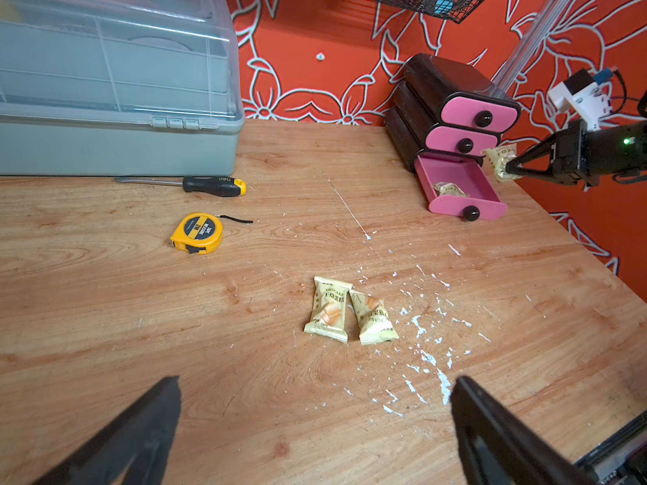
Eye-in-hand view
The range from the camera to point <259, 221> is 43 centimeters.
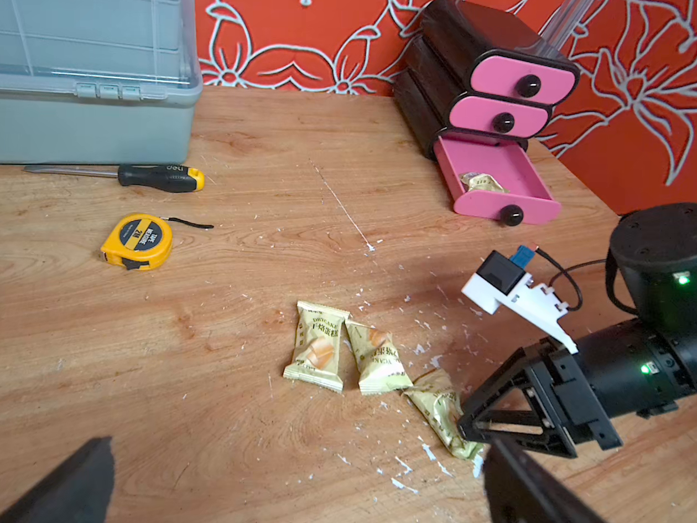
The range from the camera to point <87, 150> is 38 centimeters.
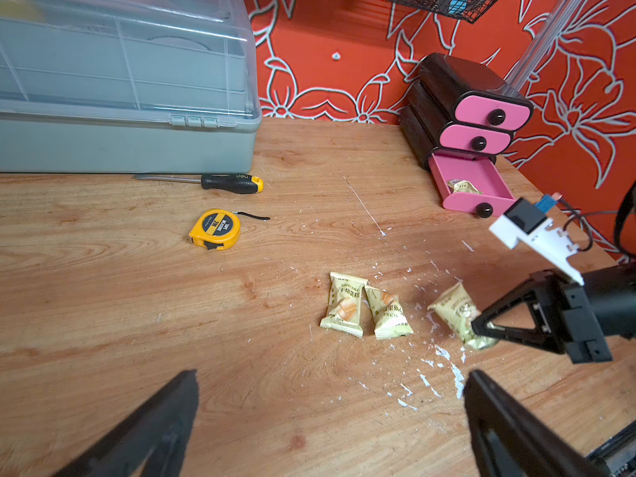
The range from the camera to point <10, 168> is 38 centimeters.
